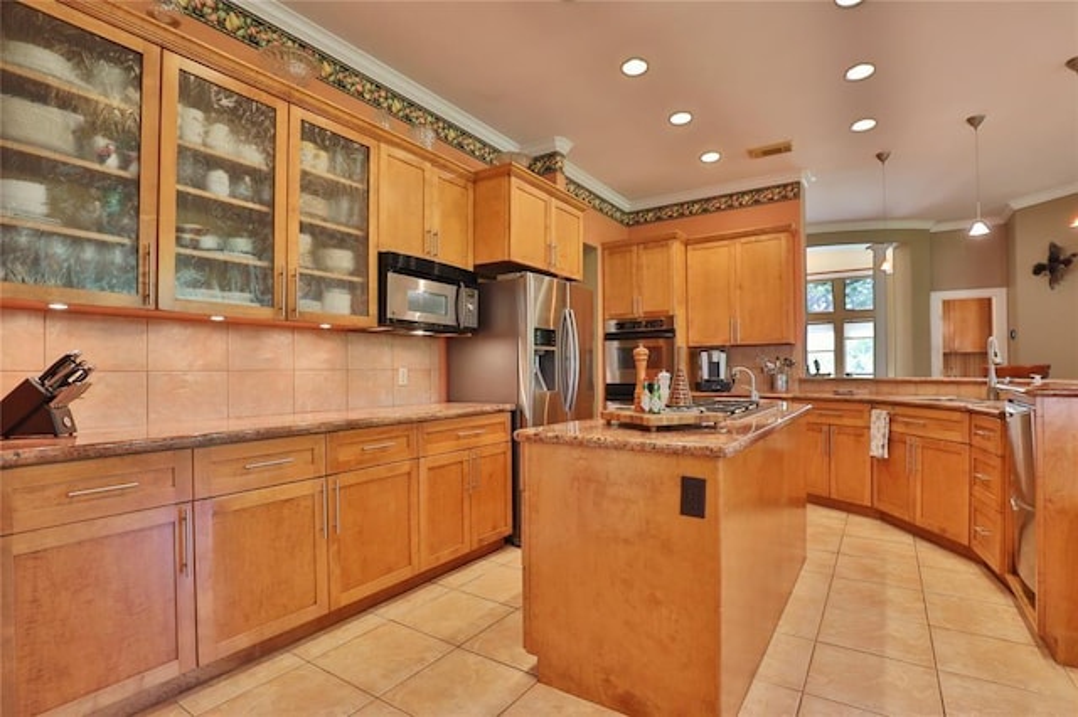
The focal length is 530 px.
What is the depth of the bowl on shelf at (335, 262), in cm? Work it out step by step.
Opposite edges: (319, 258), (355, 263)
Physical size ≈ 18.6 cm
Size in pixels = √((355 - 319)² + (263 - 258)²) = 36 px
Distance = focal length × physical size / size in pixels = 530 × 18.6 / 36 = 273.8 cm
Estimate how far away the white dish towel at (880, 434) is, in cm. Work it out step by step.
Opposite edges: (880, 409), (878, 458)
Physical size ≈ 35.7 cm
Size in pixels = √((880 - 878)² + (458 - 409)²) = 49 px
Distance = focal length × physical size / size in pixels = 530 × 35.7 / 49 = 386.1 cm
